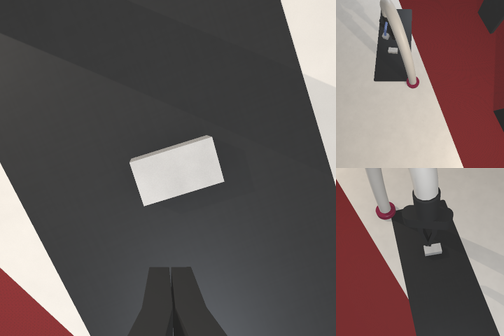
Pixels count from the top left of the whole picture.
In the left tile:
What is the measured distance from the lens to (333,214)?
0.260 metres

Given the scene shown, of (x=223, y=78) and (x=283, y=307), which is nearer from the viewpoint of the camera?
(x=223, y=78)

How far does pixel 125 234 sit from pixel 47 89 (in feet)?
0.463

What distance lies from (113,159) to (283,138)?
0.482ft

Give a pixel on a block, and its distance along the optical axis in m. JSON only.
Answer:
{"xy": [176, 170], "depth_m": 0.222}

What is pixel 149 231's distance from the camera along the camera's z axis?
253 mm

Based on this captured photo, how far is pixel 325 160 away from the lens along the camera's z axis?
0.251m

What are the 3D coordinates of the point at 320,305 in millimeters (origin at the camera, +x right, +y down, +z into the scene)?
(148, 132, 277)

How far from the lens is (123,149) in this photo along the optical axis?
23.8cm

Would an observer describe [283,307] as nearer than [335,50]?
No

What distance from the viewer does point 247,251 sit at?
10.32 inches

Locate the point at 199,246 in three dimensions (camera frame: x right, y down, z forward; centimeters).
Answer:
(2.8, 7.2, 25.8)

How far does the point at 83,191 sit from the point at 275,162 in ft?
0.557

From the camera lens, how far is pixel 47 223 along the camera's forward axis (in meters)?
0.246

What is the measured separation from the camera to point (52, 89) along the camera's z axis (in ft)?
0.742

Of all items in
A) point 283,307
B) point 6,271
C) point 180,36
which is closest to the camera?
point 180,36

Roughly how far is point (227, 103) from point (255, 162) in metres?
0.057

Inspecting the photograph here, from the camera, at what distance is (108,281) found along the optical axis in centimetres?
25.9
